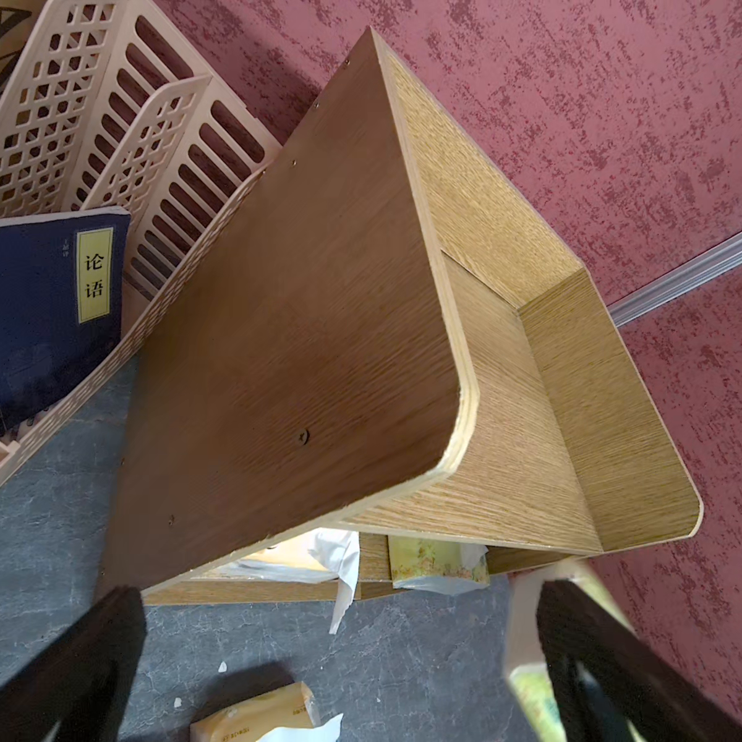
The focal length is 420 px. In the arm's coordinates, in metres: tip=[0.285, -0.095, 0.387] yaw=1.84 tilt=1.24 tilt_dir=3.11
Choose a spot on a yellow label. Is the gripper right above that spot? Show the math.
Yellow label: pixel (93, 243)
Going straight down, the gripper lands at: (22, 678)
Offset right in the picture ≈ -0.085 m, after correcting for the viewing angle (in raw pixels, the point is right of the landing spot)
Offset up in the picture ≈ 0.275 m
Picture right, in the arm's axes = (cos(yaw), sin(yaw)) = (cos(1.84), sin(1.84)) = (-0.266, 0.964)
Picture up, in the arm's axes = (-sin(yaw), cos(yaw)) = (-0.964, -0.266)
Move = offset right × picture right + offset up × picture up = -0.085 × (-0.266, 0.964) + 0.275 × (-0.964, -0.266) = (-0.242, -0.155) m
Goal = tip + move = (0.285, -0.095) + (-0.242, -0.155) = (0.043, -0.250) m
Length of the move = √((-0.242)² + (-0.155)²) = 0.287 m
Lined up (within 0.02 m)? 0.287 ≥ 0.02, so no
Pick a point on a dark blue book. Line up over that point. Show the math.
Dark blue book: pixel (31, 271)
Going straight down, the gripper lands at: (22, 678)
Offset right in the picture ≈ -0.113 m, after correcting for the viewing angle (in raw pixels, the point is right of the landing spot)
Offset up in the picture ≈ 0.234 m
Picture right, in the arm's axes = (cos(yaw), sin(yaw)) = (cos(1.84), sin(1.84)) = (-0.266, 0.964)
Picture up, in the arm's axes = (-sin(yaw), cos(yaw)) = (-0.964, -0.266)
Move = offset right × picture right + offset up × picture up = -0.113 × (-0.266, 0.964) + 0.234 × (-0.964, -0.266) = (-0.196, -0.171) m
Goal = tip + move = (0.285, -0.095) + (-0.196, -0.171) = (0.089, -0.266) m
Length of the move = √((-0.196)² + (-0.171)²) = 0.260 m
Already lined up (within 0.02 m)? 0.260 ≥ 0.02, so no
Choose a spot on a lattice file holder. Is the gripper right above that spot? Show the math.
Lattice file holder: pixel (171, 137)
Going straight down, the gripper lands at: (22, 678)
Offset right in the picture ≈ -0.068 m, after correcting for the viewing angle (in raw pixels, the point is right of the landing spot)
Offset up in the picture ≈ 0.369 m
Picture right, in the arm's axes = (cos(yaw), sin(yaw)) = (cos(1.84), sin(1.84)) = (-0.266, 0.964)
Picture up, in the arm's axes = (-sin(yaw), cos(yaw)) = (-0.964, -0.266)
Move = offset right × picture right + offset up × picture up = -0.068 × (-0.266, 0.964) + 0.369 × (-0.964, -0.266) = (-0.338, -0.164) m
Goal = tip + move = (0.285, -0.095) + (-0.338, -0.164) = (-0.053, -0.259) m
Length of the move = √((-0.338)² + (-0.164)²) = 0.376 m
Lined up (within 0.02 m)? 0.376 ≥ 0.02, so no
